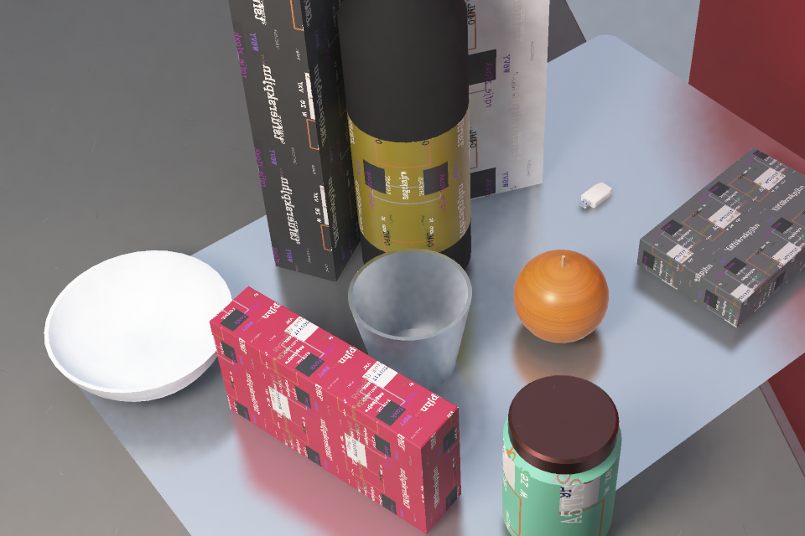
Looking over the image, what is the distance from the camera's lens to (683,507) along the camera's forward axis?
33.96 inches

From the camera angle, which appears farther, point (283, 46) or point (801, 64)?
point (801, 64)

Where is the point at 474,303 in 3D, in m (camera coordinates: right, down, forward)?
(0.055, 0.028, 0.997)

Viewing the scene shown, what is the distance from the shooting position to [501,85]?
0.996m

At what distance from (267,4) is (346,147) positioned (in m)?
0.160

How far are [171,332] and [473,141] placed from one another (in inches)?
11.07

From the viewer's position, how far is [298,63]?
86.4 centimetres

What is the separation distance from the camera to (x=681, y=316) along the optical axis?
0.978m

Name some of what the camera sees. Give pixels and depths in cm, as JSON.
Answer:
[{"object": "cup", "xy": [412, 309], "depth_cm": 96.6}, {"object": "jar", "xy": [560, 459], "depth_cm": 76.2}]

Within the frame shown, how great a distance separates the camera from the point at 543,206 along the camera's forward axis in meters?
1.067

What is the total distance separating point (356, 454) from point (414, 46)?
0.886ft

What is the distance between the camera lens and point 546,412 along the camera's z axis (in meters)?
0.786

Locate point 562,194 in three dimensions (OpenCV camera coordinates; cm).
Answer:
(13.3, -6.1, 107.5)

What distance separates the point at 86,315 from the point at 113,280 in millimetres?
34

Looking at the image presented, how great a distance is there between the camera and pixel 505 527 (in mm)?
859

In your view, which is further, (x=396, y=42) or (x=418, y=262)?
(x=418, y=262)

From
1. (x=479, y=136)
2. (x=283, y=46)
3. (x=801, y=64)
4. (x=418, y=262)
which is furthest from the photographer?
(x=801, y=64)

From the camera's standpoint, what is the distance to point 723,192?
40.37 inches
